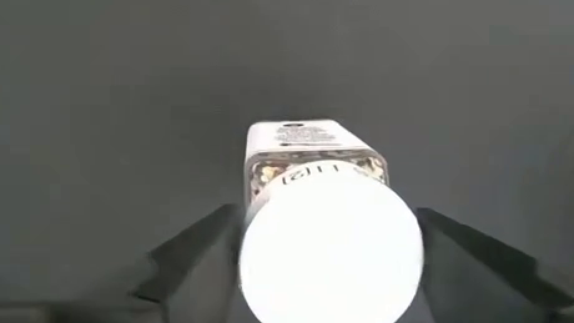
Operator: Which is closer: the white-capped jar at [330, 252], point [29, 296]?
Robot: the white-capped jar at [330, 252]
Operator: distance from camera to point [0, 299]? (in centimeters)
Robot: approx. 20.3 centimeters
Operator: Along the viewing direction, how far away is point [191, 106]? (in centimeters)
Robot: approx. 18.9 centimeters
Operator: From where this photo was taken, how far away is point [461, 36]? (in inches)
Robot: approx. 7.5 inches
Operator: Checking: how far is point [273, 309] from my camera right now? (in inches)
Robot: approx. 3.7 inches
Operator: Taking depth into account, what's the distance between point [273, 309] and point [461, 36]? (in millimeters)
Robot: approx. 161 millimeters
